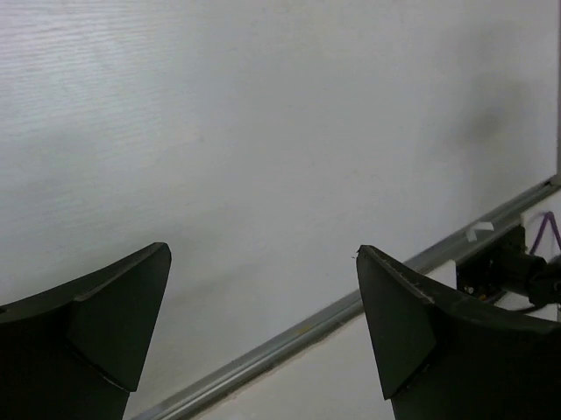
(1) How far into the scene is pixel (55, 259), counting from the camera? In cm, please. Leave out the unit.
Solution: 23.2
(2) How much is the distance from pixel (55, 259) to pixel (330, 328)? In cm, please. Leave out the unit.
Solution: 27.6
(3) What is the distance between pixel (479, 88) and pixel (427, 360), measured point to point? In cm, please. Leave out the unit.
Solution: 49.4
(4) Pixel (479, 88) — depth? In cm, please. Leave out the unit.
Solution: 46.1
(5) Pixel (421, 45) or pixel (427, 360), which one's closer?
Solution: pixel (427, 360)
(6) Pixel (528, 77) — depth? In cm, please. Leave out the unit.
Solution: 52.3
